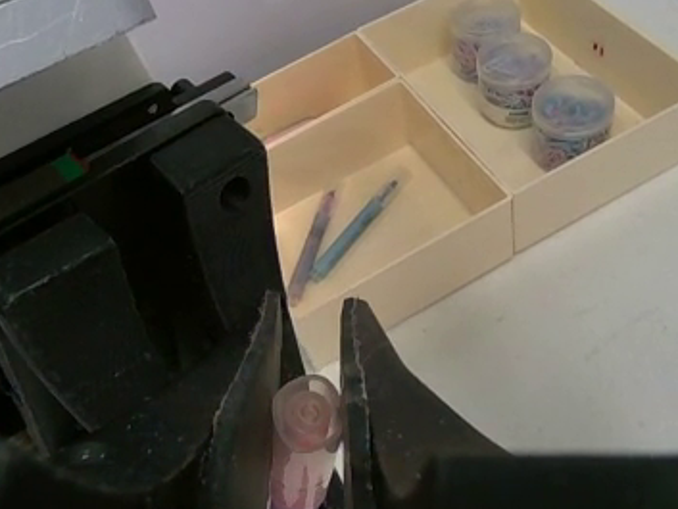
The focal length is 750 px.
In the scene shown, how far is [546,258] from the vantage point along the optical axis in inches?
20.79

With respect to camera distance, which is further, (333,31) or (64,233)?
(333,31)

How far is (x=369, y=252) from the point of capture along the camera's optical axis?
0.558m

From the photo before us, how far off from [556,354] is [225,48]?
0.429 meters

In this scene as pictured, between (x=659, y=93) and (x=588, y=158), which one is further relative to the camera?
(x=659, y=93)

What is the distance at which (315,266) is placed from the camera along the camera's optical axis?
55.6 cm

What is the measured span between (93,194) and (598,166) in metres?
0.430

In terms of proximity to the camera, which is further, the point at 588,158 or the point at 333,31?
the point at 333,31

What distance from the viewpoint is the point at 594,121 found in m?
0.516

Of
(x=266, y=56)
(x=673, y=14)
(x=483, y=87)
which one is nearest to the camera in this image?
(x=483, y=87)

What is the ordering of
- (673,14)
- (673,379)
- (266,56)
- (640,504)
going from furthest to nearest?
(266,56)
(673,14)
(673,379)
(640,504)

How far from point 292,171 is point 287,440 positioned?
45.9cm

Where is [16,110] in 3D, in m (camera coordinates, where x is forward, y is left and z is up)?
(0.137, 0.059, 0.026)

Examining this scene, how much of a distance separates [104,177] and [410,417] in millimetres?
78

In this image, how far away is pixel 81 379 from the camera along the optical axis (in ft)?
0.449

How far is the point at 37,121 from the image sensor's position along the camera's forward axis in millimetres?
140

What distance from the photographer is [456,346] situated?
0.505 m

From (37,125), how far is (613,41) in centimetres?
53.2

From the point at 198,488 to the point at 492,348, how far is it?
0.449 metres

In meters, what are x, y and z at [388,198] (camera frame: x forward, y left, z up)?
(0.583, -0.039, 0.043)

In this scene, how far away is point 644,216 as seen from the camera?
1.738ft

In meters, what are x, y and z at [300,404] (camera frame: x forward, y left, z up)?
(0.129, 0.006, -0.025)

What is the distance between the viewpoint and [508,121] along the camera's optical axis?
1.917 ft
